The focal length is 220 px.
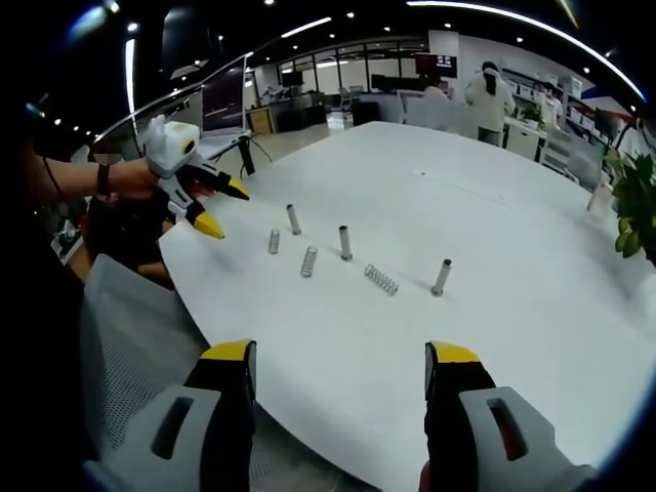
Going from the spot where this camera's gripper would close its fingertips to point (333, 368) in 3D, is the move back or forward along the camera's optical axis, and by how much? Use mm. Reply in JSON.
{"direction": "forward", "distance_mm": 87}

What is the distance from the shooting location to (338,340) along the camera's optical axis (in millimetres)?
236

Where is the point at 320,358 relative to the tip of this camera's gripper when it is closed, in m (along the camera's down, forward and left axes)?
(0.059, 0.097, 0.022)

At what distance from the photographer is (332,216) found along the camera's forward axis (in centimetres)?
41.2

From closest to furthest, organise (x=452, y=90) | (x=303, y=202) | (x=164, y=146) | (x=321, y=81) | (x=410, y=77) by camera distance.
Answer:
(x=164, y=146) < (x=303, y=202) < (x=452, y=90) < (x=410, y=77) < (x=321, y=81)

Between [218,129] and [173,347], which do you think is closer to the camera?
[173,347]

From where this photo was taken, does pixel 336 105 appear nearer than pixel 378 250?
No

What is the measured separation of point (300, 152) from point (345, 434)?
0.815 m

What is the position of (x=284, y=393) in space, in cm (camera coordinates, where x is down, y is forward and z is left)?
(15.4, 19.4, 5.6)

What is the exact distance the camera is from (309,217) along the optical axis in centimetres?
42.1

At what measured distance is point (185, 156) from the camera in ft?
0.738

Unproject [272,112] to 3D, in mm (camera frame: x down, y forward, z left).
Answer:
(-3115, 4013, 1448)

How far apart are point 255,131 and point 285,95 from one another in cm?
114.3

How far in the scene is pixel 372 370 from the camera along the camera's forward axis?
0.673 ft

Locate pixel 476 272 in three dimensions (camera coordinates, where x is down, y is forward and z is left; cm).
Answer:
(3.2, 27.7, -21.0)

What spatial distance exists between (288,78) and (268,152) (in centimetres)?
233.6

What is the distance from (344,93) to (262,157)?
113.51 inches

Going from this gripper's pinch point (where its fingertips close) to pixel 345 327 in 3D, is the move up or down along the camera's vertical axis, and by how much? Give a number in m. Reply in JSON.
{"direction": "down", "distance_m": 0.030}

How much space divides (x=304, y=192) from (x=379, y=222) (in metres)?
0.213

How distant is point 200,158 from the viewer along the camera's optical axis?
10.91 inches

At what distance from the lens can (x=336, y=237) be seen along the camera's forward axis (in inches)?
14.47

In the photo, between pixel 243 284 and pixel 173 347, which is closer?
pixel 173 347

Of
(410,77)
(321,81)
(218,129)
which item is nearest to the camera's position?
(218,129)

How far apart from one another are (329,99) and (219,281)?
5.622 metres

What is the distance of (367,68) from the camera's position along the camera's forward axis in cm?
387.2

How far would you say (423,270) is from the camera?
0.295 m

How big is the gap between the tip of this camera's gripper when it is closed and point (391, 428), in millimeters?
127
